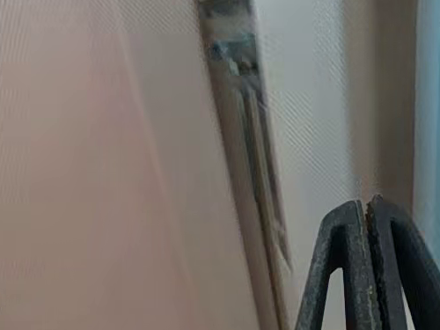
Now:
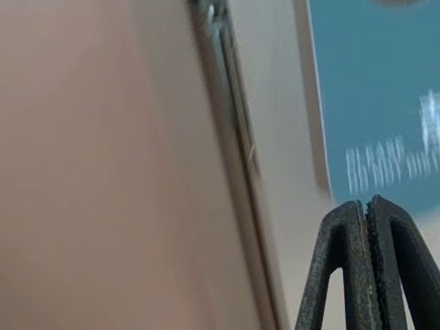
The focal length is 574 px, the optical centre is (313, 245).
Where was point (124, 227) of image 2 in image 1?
[120, 306]
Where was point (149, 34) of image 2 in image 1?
[155, 88]
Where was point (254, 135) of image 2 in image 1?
[283, 212]
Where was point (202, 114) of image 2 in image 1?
[217, 180]
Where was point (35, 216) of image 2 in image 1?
[13, 295]
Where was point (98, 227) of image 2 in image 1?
[89, 307]
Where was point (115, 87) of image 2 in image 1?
[112, 150]
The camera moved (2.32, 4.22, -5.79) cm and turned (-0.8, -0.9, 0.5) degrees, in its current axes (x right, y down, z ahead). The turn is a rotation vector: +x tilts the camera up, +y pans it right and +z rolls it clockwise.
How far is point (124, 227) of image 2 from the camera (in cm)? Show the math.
Match in image 1: (120, 306)
Lens distortion: small
Corrected for the turn = (120, 306) rotated by (0.8, 0.9, -0.5) degrees = (131, 299)
Shift in y = 299 - 227 = 72 px
Pixels from centre = 299 - 245 = 54 px
Depth = (focal length * move down - pixels from centre * move ahead) / shift = (574 * 4.22 - 54 * (-5.79)) / 72 = (2422.28 - (-312.66)) / 72 = 2734.94 / 72 = 38.0 cm
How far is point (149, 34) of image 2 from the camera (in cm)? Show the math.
Match in image 1: (155, 88)
Lens distortion: small
Corrected for the turn = (155, 88) rotated by (0.8, 0.9, -0.5) degrees = (163, 81)
Shift in y = 81 - 34 = 47 px
Pixels from centre = 81 - 245 = -164 px
Depth = (focal length * move down - pixels from centre * move ahead) / shift = (574 * 4.22 - (-164) * (-5.79)) / 47 = (2422.28 - 949.56) / 47 = 1472.72 / 47 = 31.3 cm
